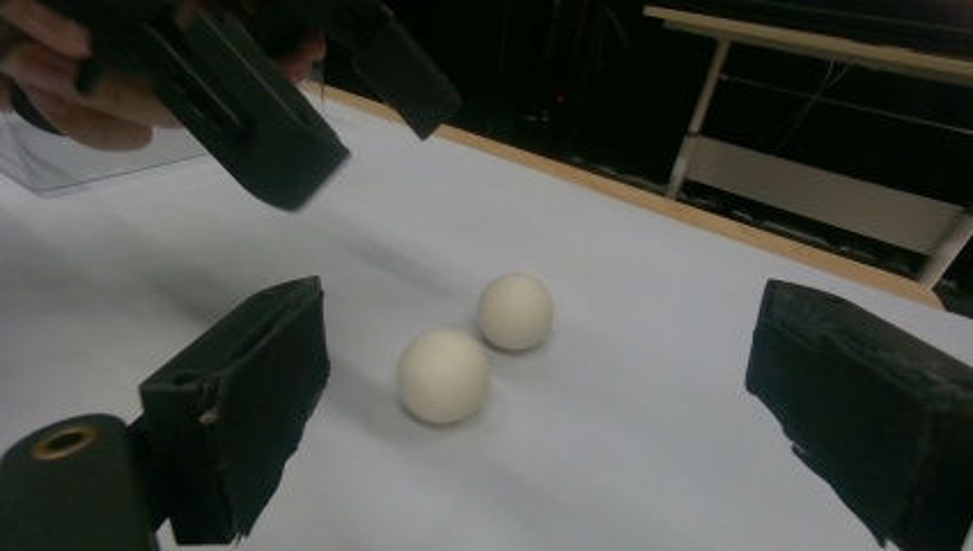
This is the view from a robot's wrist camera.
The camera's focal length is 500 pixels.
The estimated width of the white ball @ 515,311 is 3.7 cm.
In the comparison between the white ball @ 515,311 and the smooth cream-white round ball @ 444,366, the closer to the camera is the smooth cream-white round ball.
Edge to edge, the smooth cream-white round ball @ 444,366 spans 3.7 cm.
